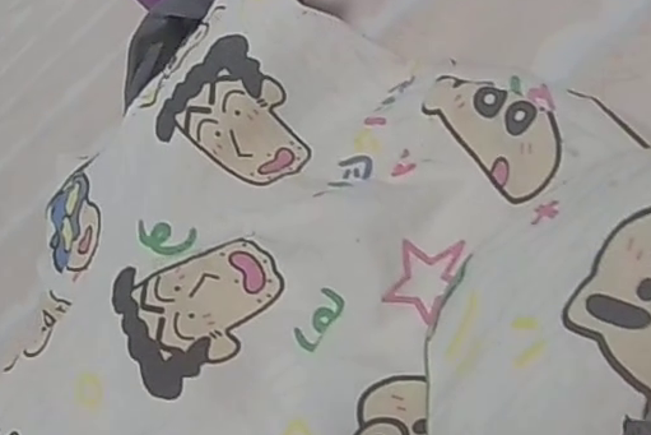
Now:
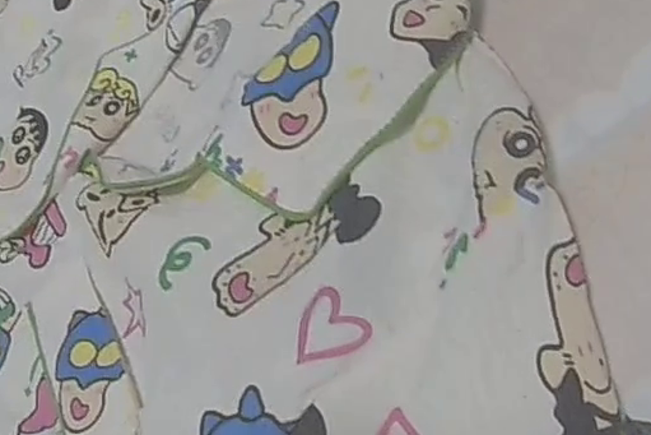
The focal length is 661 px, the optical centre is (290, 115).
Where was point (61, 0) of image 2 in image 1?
[158, 380]
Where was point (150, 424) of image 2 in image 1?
out of view
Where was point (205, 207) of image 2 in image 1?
out of view
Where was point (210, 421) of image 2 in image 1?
out of view
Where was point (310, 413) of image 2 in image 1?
out of view
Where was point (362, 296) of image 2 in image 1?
out of view
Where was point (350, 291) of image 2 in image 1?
out of view
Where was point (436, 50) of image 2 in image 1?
out of view
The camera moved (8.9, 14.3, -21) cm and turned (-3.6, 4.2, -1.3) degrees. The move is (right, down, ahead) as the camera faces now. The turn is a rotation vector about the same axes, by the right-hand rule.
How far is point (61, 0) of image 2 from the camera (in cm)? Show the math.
Same point in image 1: (158, 380)
Lens distortion: too large to triangulate
Estimated depth ~ 40.9 cm
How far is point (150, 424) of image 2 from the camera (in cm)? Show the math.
Same point in image 1: out of view, so can't triangulate
Estimated depth ~ 20.7 cm
